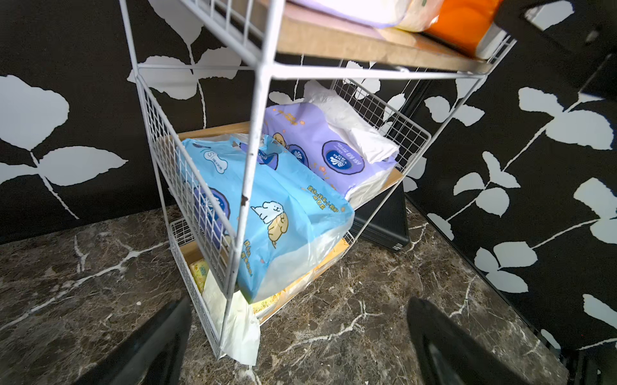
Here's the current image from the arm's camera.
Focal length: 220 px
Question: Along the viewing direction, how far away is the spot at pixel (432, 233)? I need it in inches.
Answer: approx. 26.4 inches

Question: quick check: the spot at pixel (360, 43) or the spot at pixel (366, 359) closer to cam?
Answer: the spot at pixel (360, 43)

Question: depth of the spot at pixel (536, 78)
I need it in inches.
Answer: approx. 20.3 inches

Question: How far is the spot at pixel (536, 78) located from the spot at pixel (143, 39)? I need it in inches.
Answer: approx. 31.8 inches

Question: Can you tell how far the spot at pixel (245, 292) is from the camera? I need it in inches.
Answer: approx. 6.1 inches

